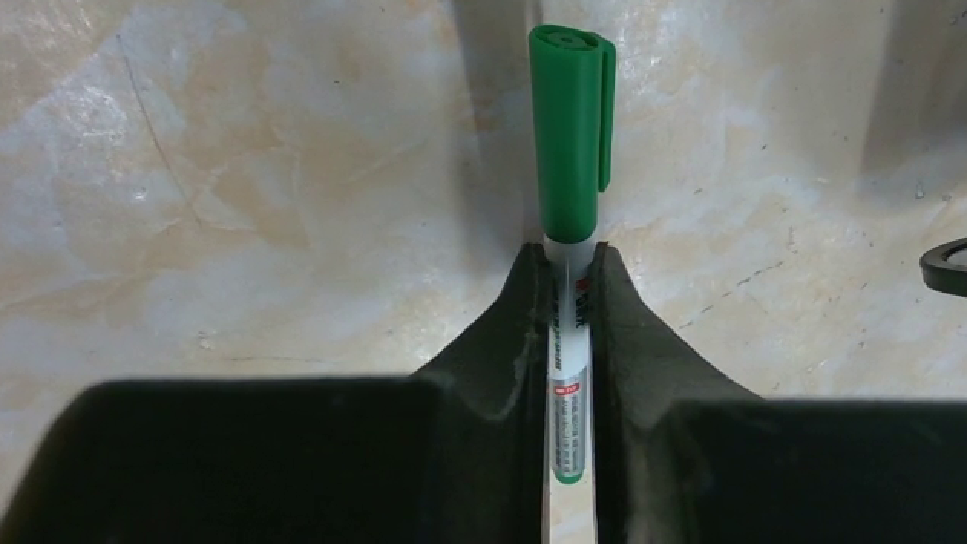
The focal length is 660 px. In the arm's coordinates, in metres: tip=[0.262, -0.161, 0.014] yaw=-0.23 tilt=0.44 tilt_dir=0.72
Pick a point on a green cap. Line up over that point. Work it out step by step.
Green cap: pixel (573, 57)
Where the gripper would land: (566, 247)
Offset right in the image ≈ -0.006 m
Offset up in the image ≈ 0.055 m
Image right, in the arm's axes = (cos(yaw), sin(yaw)) = (cos(-0.23), sin(-0.23)) = (0.974, -0.228)
Image up, in the arm's axes = (-sin(yaw), cos(yaw)) = (0.228, 0.974)
Move = offset right × image right + offset up × image up = -0.006 × (0.974, -0.228) + 0.055 × (0.228, 0.974) = (0.007, 0.055) m
New position = tip + move = (0.262, -0.161) + (0.007, 0.055) = (0.269, -0.106) m
Length of the move = √(0.007² + 0.055²) = 0.055 m
Lined up before moving (within 0.02 m)? 0.055 ≥ 0.02, so no
